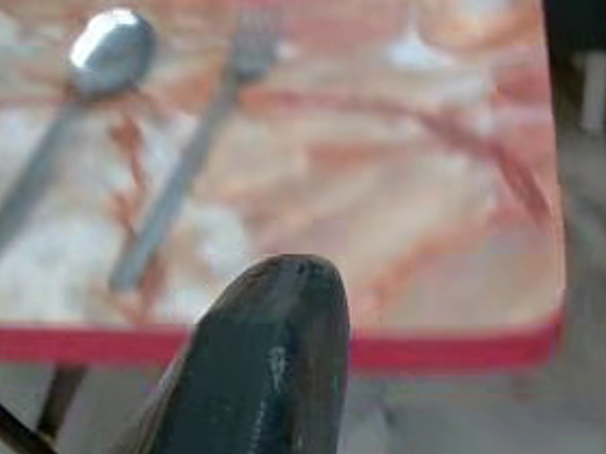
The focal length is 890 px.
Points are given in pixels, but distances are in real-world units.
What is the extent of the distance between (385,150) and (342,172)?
0.075 ft

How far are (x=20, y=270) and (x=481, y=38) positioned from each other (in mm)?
245

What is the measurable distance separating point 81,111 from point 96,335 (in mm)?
147

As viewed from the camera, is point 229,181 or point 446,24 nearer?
point 229,181

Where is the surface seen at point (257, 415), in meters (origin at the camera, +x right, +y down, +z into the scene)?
(-0.003, 0.014, 0.066)

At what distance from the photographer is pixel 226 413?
67 millimetres

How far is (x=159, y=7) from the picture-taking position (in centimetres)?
51.2

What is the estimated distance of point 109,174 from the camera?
37.7cm

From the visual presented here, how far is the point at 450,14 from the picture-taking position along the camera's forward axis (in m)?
0.47

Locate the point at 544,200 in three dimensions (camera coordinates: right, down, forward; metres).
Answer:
(0.093, -0.010, 0.330)

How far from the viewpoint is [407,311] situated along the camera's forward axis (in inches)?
11.57

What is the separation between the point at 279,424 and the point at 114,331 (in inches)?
9.79

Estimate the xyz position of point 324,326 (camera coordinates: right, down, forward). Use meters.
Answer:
(0.002, 0.010, 0.090)

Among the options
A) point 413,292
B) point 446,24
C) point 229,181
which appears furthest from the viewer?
point 446,24

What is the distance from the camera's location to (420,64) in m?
0.42

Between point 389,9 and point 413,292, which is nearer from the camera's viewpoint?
point 413,292

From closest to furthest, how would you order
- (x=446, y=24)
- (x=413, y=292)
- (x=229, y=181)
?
(x=413, y=292), (x=229, y=181), (x=446, y=24)

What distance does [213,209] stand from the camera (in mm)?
351

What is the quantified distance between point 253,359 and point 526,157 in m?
0.30

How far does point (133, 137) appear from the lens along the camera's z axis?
1.306 feet

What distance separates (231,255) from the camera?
0.33m

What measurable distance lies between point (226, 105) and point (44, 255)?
0.11 m
